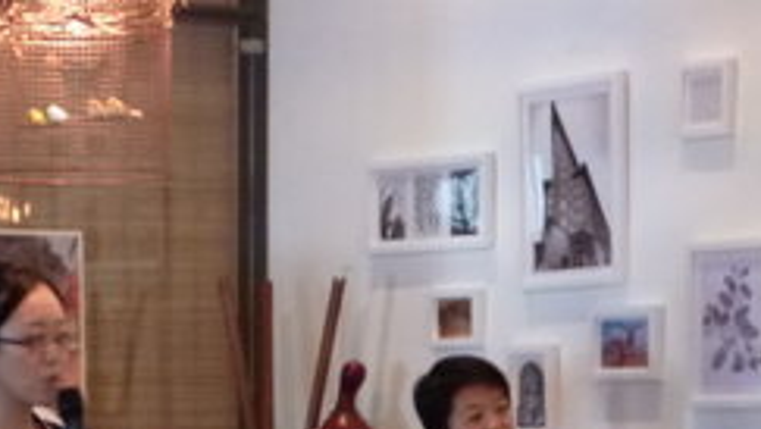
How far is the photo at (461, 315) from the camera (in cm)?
767.8
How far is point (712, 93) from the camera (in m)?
7.10
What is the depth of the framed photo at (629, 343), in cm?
730.5
